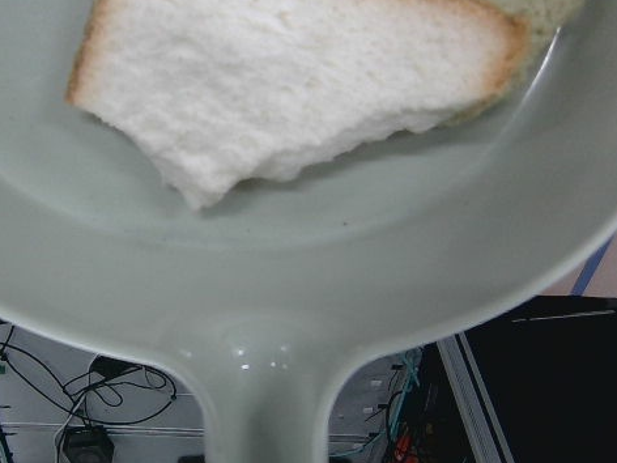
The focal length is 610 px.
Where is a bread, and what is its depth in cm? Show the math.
Position in the image: (239, 72)
Endpoints: (68, 86), (507, 86)
Size in pixels = 507 - 68 = 439 px
Physical size ~ 12.3 cm
Distance from the camera = focal length * physical size / size in pixels = 610 * 12.3 / 439 = 17.1 cm
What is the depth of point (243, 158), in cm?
17.2
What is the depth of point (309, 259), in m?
0.178
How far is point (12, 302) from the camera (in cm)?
13.8
